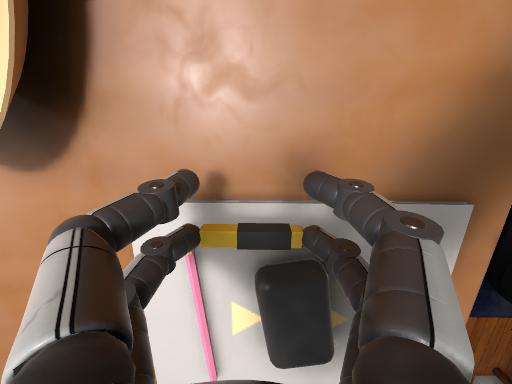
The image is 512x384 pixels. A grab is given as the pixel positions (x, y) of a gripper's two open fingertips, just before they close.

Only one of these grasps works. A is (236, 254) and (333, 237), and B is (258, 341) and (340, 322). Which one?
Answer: B

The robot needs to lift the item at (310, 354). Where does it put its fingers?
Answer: [[250, 311], [338, 298]]

